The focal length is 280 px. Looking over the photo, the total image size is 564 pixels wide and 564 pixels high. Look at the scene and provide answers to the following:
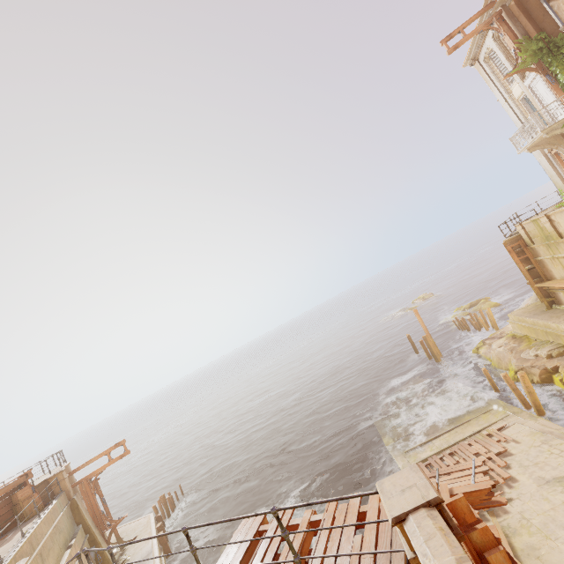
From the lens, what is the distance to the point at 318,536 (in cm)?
451

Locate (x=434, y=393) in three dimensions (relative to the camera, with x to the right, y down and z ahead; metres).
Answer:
(11.76, 8.57, 21.69)

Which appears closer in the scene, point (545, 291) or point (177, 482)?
point (545, 291)

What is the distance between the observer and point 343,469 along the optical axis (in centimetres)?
1983

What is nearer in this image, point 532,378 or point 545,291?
point 532,378

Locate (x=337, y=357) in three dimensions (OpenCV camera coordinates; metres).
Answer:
(10.73, 14.68, 54.94)

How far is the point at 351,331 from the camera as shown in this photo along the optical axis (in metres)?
76.0

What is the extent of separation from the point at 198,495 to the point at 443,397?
24563mm

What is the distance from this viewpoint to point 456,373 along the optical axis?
81.2 feet

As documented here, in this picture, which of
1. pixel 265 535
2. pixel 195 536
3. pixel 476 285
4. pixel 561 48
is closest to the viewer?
pixel 265 535

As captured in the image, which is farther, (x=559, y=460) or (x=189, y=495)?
(x=189, y=495)

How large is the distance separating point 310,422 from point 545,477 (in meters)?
23.3

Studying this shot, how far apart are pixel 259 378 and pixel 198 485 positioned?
50.2 meters

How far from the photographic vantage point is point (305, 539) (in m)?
4.68

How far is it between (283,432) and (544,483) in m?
26.2

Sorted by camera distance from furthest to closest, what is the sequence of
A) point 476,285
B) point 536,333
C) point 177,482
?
point 476,285, point 177,482, point 536,333

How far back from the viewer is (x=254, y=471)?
86.6 feet

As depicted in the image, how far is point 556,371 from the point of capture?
50.1 feet

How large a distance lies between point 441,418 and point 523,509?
9123mm

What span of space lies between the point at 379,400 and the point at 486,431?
13.2 meters

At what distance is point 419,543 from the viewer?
240cm

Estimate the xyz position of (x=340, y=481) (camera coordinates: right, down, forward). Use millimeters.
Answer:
(3883, 13227, 18688)

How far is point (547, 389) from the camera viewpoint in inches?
626
